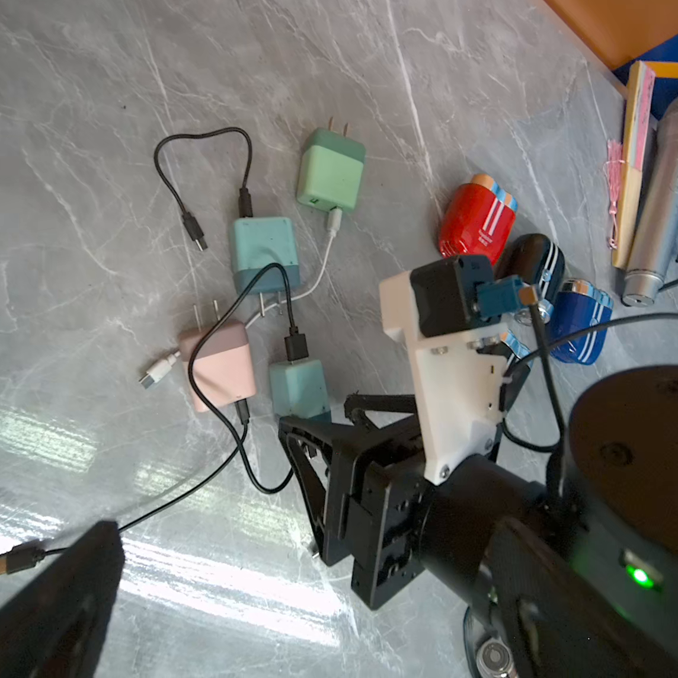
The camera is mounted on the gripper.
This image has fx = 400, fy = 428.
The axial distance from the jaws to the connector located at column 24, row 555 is 8.1 cm.
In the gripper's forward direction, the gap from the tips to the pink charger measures 14.2 cm.
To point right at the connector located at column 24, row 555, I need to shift 16.1 cm left and 12.6 cm down.
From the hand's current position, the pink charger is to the left.
